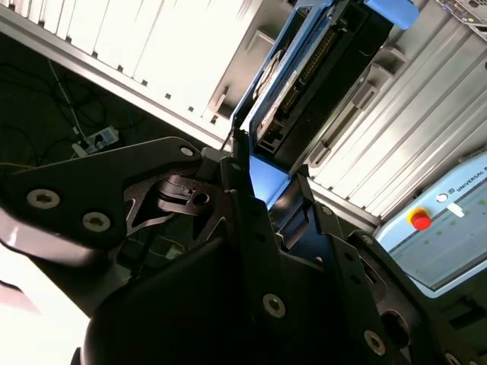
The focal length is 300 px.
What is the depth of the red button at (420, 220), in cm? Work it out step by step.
Actual size: about 3.2 cm
Edge pixels: (414, 214), (427, 228)
Apparent size = sqrt((427 - 414)^2 + (228 - 214)^2) = 19 px
Distance from the camera = focal length * actual size / apparent size = 300 * 3.2 / 19 = 50.5 cm
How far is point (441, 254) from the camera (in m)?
0.570
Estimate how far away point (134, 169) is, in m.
0.089
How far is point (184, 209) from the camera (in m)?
0.109
